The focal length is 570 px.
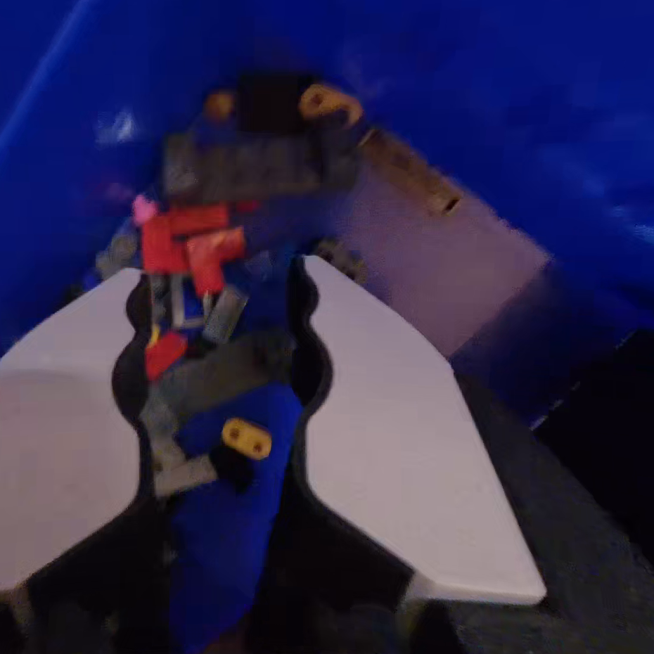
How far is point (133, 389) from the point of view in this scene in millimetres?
96

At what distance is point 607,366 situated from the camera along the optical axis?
0.559 ft

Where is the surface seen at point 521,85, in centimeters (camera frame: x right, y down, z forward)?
(3.0, -3.9, 9.7)

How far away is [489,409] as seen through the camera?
0.301 feet

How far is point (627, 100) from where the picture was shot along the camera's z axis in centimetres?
8.5

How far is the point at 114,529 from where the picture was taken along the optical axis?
0.216 feet

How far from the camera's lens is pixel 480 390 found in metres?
0.095

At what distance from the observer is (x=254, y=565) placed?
186 mm

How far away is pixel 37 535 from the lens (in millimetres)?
63

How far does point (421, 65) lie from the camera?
11.2 cm

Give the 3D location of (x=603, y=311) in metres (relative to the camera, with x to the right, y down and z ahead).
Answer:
(0.073, -0.004, 0.171)

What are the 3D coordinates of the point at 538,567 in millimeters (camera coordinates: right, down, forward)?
(23, 27, 70)
